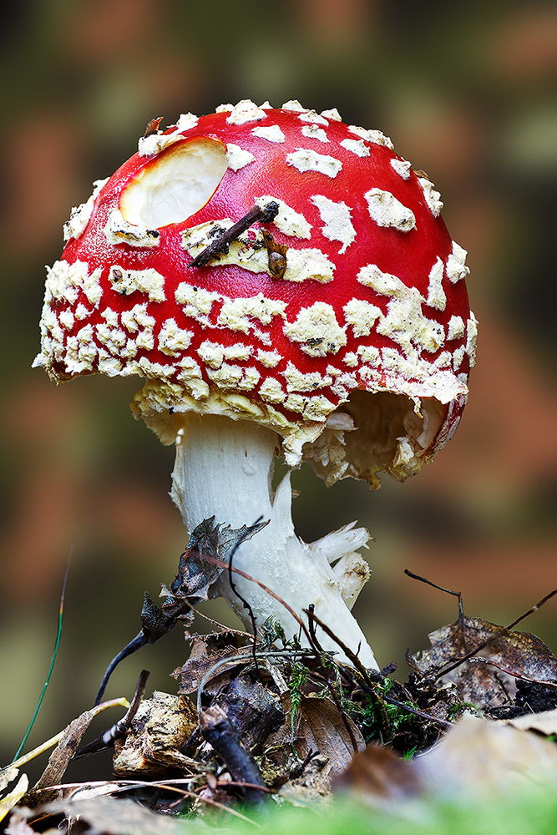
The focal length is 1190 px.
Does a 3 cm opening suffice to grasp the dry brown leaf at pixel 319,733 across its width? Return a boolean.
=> True
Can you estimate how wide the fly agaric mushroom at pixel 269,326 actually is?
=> About 8.0 cm
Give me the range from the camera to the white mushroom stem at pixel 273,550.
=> About 23.6 cm
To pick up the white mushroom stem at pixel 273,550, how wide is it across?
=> About 2.1 cm
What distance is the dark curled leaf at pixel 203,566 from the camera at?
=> About 22.7 cm
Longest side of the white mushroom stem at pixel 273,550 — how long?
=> About 6.3 cm
